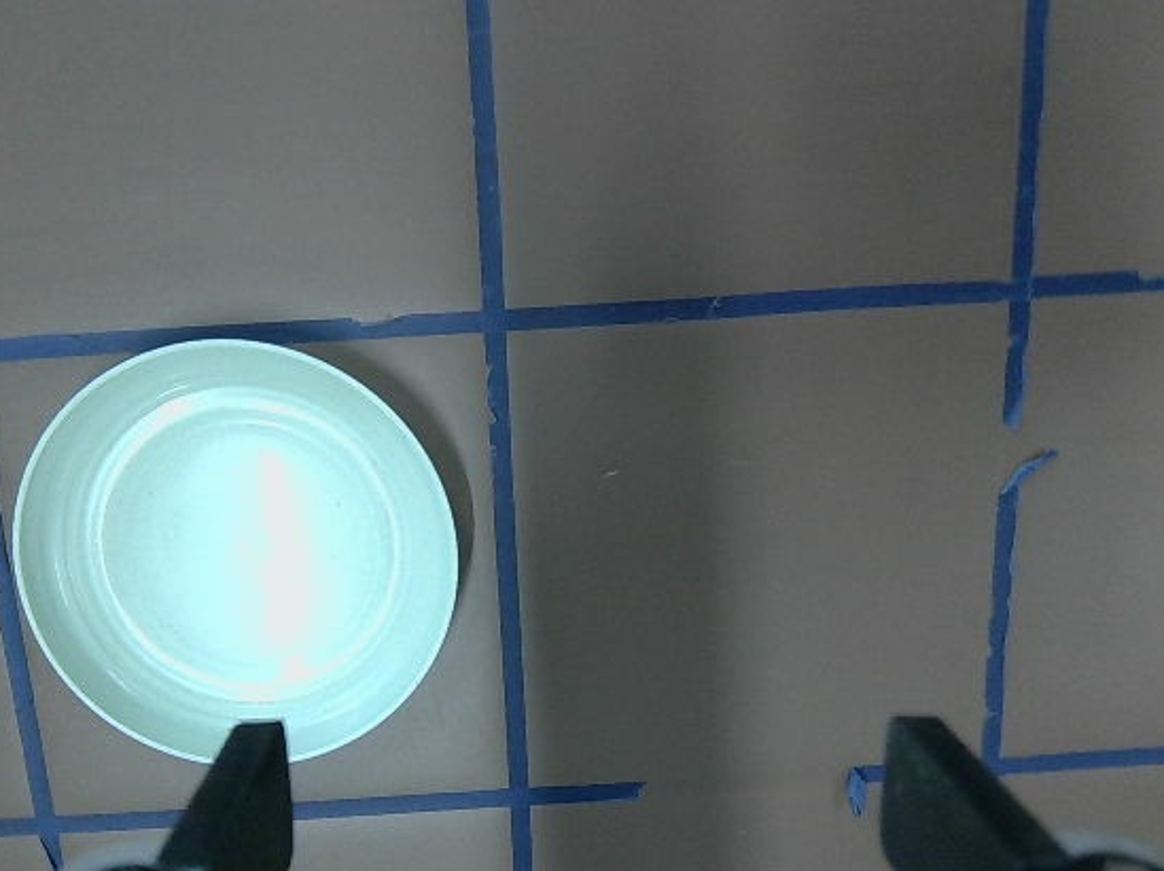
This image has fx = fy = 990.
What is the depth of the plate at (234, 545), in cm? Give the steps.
True size ≈ 19.8 cm
Edges: (13, 549), (454, 549)
Size in the image = 454 - 13 = 441 px
Depth = focal length * true size / size in the image = 990 * 19.8 / 441 = 44.4 cm
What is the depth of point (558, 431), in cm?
45.8
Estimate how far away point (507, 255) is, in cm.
44.0
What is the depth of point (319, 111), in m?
0.424
